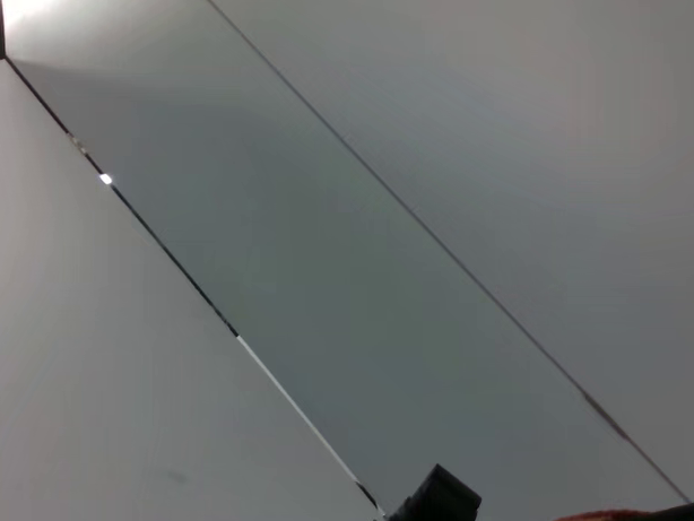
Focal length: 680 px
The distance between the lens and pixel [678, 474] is 52.4 cm.
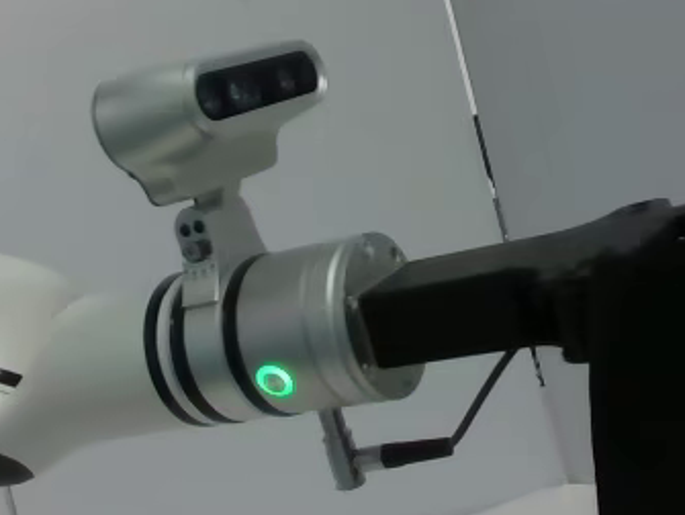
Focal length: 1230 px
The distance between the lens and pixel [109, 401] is 49.3 cm.
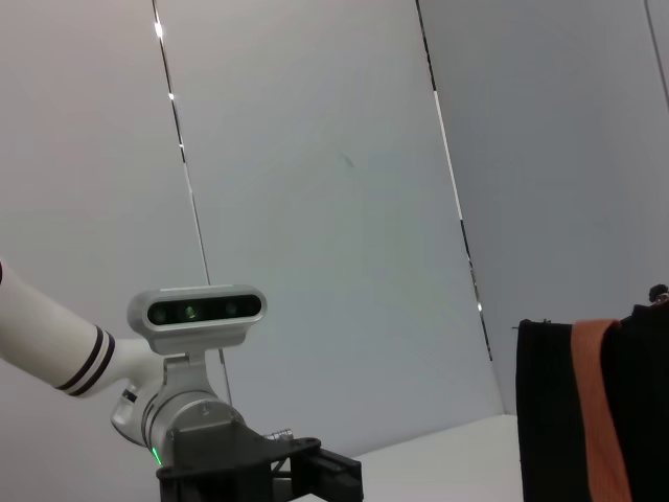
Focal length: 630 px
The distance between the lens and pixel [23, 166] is 79.2 cm.
